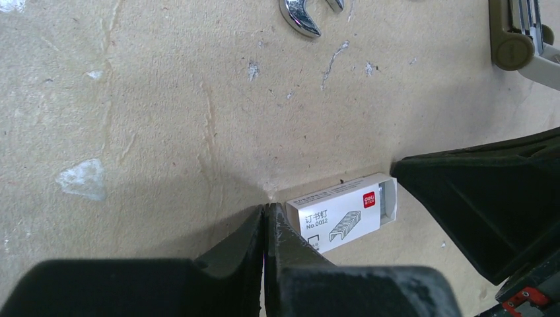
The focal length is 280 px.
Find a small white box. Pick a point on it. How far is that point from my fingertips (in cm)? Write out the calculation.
Where the fingertips would meet: pixel (269, 209), depth ≈ 14.8 cm
Small white box: pixel (337, 214), depth ≈ 15.3 cm
Forward = object depth - fingertip depth = 15.3 - 14.8 = 0.5 cm
Right of the fingertips ≈ 3.6 cm
Down from the fingertips ≈ 0.4 cm
Distance = √(forward² + right² + down²) = √(0.5² + 3.6² + 0.4²) = 3.7 cm
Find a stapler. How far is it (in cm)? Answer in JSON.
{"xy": [525, 54], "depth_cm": 19.3}
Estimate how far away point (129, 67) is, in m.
0.111
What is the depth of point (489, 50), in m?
0.210
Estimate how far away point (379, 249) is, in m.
0.200
